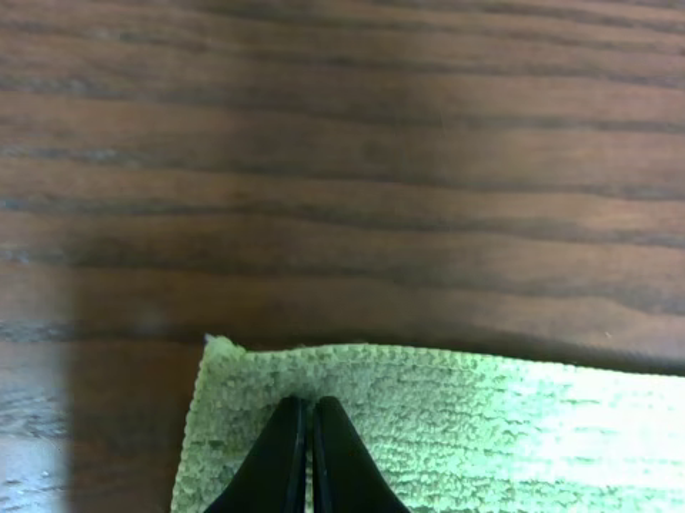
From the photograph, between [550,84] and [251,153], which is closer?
[251,153]

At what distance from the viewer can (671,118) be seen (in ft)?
0.415

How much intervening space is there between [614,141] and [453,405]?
3.06 inches

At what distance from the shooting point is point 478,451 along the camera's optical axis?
0.107 metres

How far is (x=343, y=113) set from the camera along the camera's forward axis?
101mm

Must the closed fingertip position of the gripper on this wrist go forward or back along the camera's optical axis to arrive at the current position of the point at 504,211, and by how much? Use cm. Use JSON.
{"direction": "forward", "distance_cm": 1.8}

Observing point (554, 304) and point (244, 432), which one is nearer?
point (244, 432)

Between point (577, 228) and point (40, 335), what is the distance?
0.123 m

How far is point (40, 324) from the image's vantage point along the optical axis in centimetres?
8.5

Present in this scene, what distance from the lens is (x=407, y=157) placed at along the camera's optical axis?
0.347 feet

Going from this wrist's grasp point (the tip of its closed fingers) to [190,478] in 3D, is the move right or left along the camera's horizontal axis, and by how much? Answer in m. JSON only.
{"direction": "left", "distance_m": 0.022}

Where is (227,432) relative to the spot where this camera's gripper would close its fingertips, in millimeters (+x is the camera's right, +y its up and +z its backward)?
(-15, -2, 2)

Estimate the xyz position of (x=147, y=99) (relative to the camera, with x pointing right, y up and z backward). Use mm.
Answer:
(-39, 32, -90)

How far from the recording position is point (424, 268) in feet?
0.351

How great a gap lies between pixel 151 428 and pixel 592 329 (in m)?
0.106

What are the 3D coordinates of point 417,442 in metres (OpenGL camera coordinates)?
(0.016, -0.041, -0.103)

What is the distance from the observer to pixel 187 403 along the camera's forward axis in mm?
92

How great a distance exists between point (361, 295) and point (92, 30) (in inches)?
3.03

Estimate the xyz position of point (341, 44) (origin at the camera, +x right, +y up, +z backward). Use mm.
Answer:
(0, 46, -101)

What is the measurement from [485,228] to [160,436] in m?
0.085

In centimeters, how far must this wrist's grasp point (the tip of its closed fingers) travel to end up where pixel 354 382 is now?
1.4

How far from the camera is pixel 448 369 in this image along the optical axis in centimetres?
10.3

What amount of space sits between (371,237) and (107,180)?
2.20 inches

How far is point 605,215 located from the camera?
12.1cm
